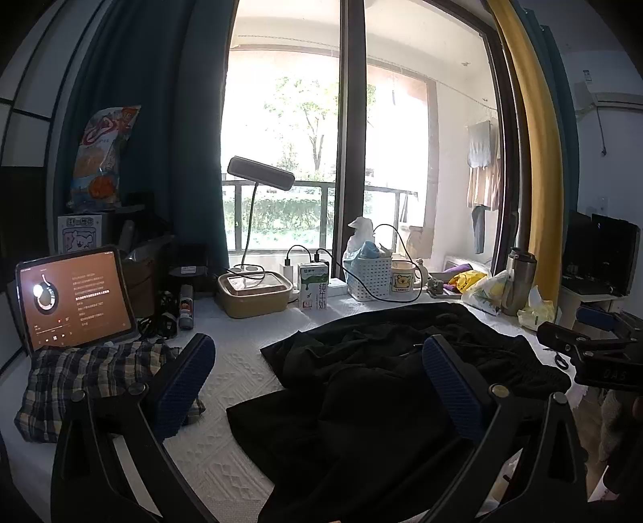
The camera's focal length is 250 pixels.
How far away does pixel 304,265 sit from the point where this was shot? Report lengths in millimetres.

It's about 565 mm away.

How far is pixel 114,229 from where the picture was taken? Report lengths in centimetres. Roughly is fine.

Somewhere near 42 cm.

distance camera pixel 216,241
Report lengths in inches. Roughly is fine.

I'd say 22 in.

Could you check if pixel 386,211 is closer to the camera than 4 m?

yes

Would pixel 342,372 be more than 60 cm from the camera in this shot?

no

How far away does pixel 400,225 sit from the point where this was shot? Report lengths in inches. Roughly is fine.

95 in.

